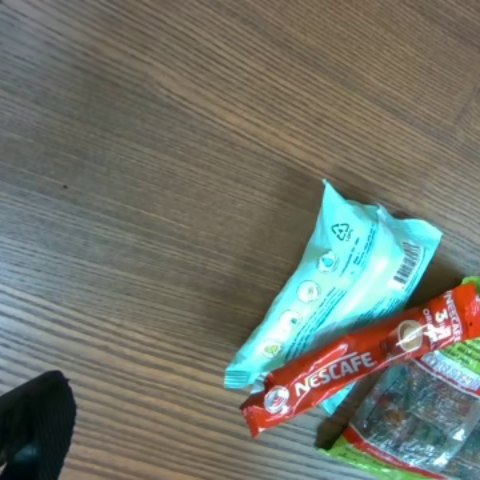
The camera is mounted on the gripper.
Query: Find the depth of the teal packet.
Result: 227 millimetres
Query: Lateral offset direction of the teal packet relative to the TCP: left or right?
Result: right
